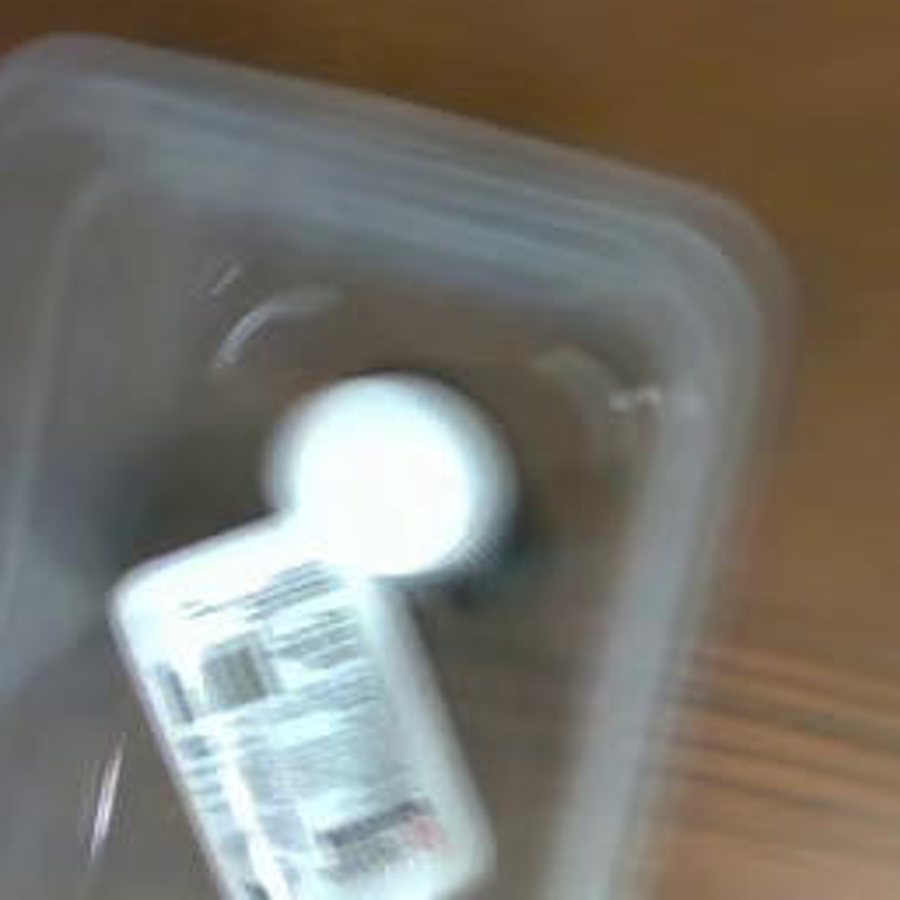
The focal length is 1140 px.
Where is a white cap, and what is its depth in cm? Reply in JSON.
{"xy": [386, 453], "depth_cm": 16.5}
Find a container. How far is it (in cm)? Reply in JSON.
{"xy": [232, 236], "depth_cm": 27.4}
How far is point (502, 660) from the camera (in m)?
0.286
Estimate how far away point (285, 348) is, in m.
0.277
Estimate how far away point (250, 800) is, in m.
0.255
